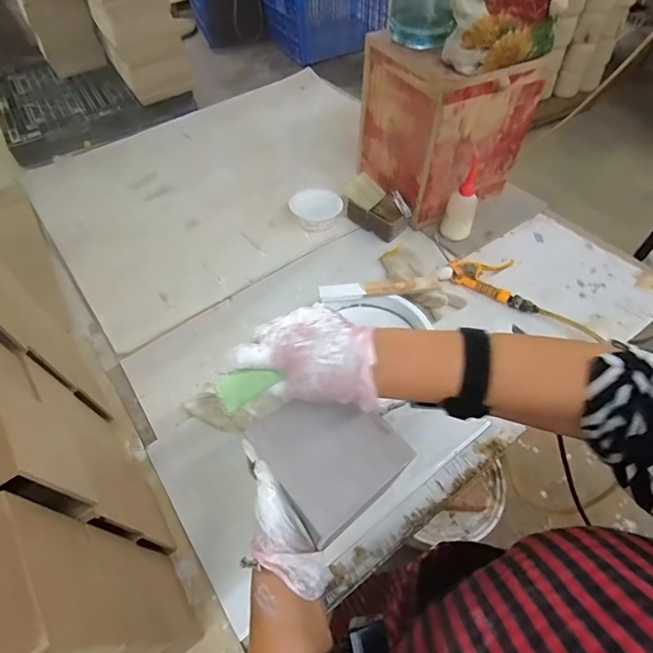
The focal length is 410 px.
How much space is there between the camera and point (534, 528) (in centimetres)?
114.7

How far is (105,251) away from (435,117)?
0.73 meters

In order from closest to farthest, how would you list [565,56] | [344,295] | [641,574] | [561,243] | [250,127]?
[641,574] < [344,295] < [561,243] < [250,127] < [565,56]

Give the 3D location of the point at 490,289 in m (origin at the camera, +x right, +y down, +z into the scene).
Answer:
(0.314, -0.070, 0.791)

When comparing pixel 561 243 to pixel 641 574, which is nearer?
pixel 641 574

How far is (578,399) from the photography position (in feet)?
0.94

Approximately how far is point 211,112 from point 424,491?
1.20 metres

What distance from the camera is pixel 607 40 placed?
204.5 cm

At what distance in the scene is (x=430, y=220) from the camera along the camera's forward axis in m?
0.89

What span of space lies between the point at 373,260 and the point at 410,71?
1.132ft

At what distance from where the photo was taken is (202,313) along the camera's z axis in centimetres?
79.3

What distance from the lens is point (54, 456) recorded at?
1.183 ft

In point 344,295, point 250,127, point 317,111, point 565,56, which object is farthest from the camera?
point 565,56

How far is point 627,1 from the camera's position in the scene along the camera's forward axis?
6.495ft

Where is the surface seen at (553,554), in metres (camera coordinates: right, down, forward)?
(0.142, 0.143, 0.260)

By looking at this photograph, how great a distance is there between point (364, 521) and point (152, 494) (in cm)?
30.3

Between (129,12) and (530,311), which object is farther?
(129,12)

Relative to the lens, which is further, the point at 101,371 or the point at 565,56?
the point at 565,56

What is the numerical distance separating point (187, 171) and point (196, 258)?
1.042ft

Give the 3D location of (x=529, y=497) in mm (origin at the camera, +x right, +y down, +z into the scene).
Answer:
(562, 474, 1147)

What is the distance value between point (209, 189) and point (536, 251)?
30.09 inches

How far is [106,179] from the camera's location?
103.1cm

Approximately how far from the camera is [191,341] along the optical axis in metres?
0.77
